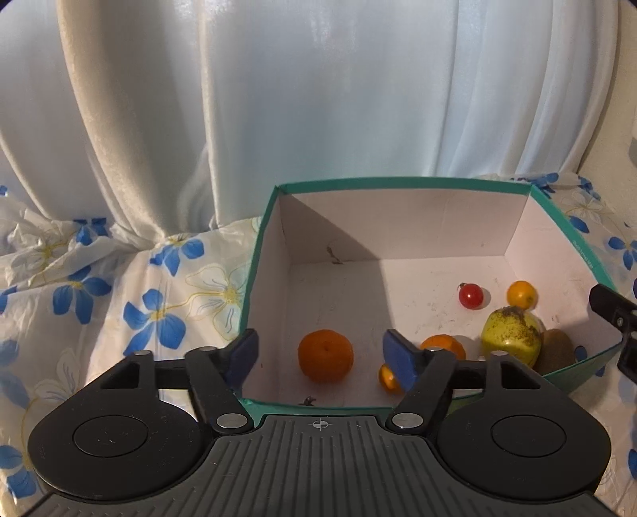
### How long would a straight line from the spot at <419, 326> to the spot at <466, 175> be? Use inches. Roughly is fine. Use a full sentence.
The distance from the spot at <419, 326> to the spot at <466, 175> is 12 inches.

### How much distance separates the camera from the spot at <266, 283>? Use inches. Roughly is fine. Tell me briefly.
The camera depth at the spot at <266, 283> is 9 inches.

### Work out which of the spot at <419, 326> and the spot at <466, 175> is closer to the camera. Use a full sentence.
Out of the spot at <419, 326> and the spot at <466, 175>, closest to the camera is the spot at <419, 326>.

